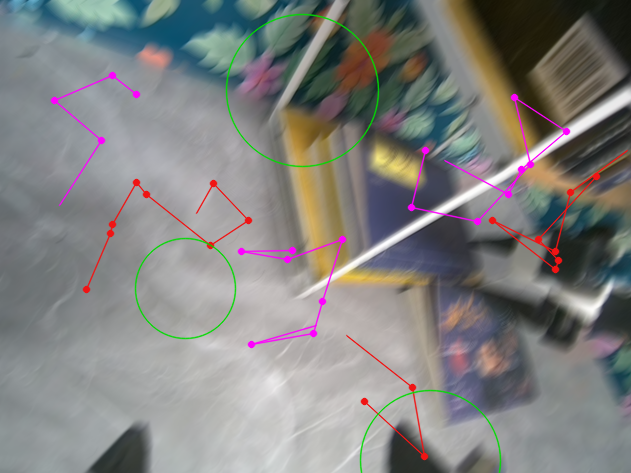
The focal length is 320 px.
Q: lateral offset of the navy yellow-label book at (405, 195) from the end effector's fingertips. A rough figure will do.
right by 0.14 m

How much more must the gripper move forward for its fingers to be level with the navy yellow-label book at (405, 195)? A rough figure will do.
around 0.26 m

